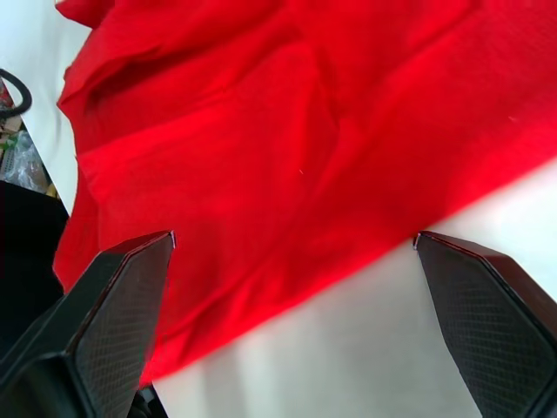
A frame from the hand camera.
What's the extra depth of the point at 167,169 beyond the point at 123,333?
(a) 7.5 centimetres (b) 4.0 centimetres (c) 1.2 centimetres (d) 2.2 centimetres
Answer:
a
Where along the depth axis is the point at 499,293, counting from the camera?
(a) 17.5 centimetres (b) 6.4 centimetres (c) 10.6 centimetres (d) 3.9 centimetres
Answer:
b
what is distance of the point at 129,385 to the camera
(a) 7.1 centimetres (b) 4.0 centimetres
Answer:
a
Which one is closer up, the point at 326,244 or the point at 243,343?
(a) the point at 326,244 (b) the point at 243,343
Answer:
a
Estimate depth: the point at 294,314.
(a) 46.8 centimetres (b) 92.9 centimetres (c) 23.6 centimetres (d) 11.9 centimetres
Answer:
d
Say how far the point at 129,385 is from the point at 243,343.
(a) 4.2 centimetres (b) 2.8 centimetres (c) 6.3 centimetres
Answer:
c
